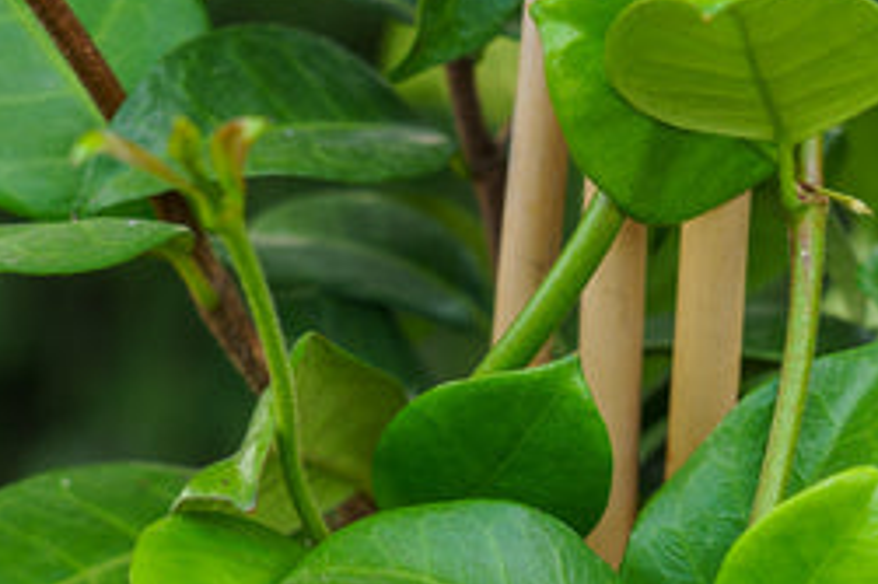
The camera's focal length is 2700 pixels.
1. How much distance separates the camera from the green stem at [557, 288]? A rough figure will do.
I'd estimate 15 inches.
